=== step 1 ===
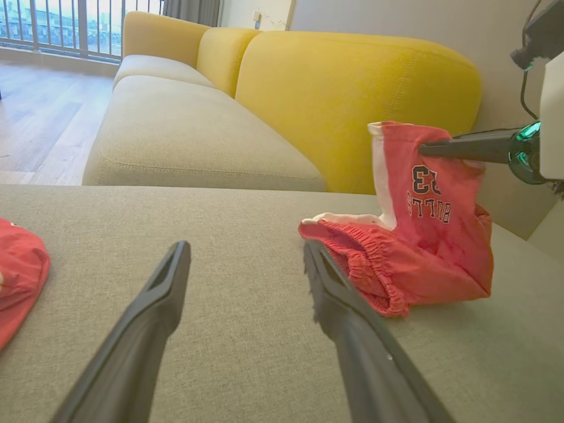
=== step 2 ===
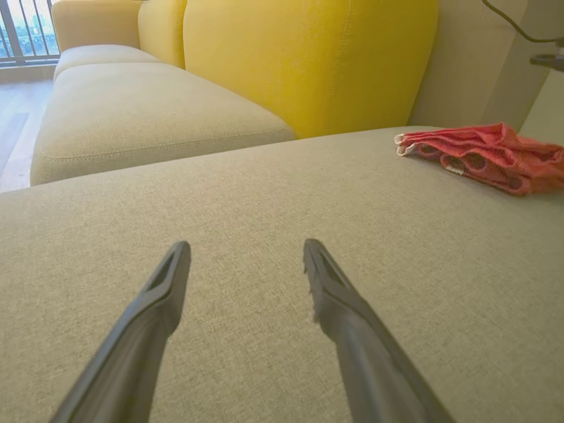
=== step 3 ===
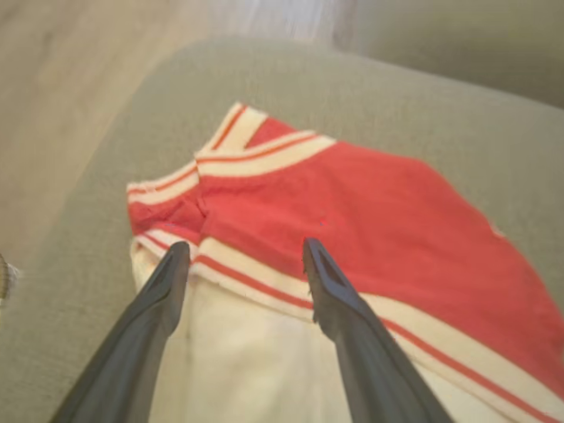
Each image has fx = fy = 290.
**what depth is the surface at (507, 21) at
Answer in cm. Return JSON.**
{"result_cm": 38.1}

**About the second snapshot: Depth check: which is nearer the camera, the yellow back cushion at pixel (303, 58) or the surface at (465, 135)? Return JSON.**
{"result": "surface at (465, 135)"}

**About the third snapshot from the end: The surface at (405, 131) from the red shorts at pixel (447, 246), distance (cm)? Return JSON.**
{"result_cm": 12.2}

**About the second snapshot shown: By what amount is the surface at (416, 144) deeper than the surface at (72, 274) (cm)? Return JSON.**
{"result_cm": 23.4}

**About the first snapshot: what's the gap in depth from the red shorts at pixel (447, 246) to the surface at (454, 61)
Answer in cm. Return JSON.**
{"result_cm": 38.4}

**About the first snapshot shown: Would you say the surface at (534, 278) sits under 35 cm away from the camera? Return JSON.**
{"result": false}

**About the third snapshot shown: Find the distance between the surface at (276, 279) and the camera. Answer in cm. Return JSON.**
{"result_cm": 12.5}

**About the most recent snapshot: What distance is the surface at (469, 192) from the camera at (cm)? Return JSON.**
{"result_cm": 19.6}

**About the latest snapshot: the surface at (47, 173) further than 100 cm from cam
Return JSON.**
{"result": false}

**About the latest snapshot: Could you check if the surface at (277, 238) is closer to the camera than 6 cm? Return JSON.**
{"result": false}

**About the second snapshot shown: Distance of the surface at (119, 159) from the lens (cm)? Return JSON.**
{"result_cm": 49.8}

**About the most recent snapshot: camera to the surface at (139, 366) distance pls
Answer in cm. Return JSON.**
{"result_cm": 5.9}

